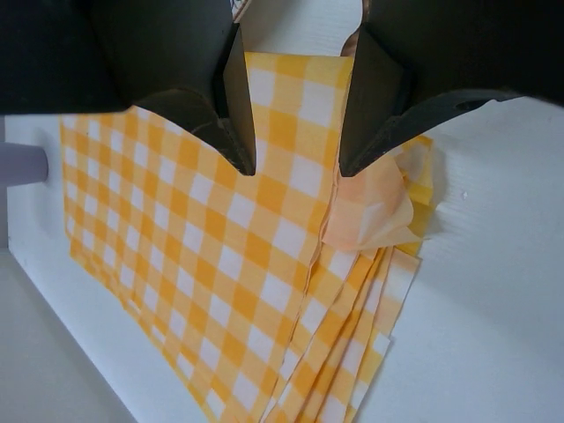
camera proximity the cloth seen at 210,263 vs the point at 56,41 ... the point at 56,41
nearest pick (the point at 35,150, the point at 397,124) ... the point at 397,124
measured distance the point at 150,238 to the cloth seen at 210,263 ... 9.9 centimetres
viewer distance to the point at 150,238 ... 37.6 centimetres
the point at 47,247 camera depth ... 60.7 centimetres
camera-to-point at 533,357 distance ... 18.4 centimetres
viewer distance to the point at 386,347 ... 23.3 centimetres
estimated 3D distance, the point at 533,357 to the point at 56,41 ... 23.9 centimetres
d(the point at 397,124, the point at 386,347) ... 19.1 centimetres
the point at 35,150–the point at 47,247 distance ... 17.4 centimetres
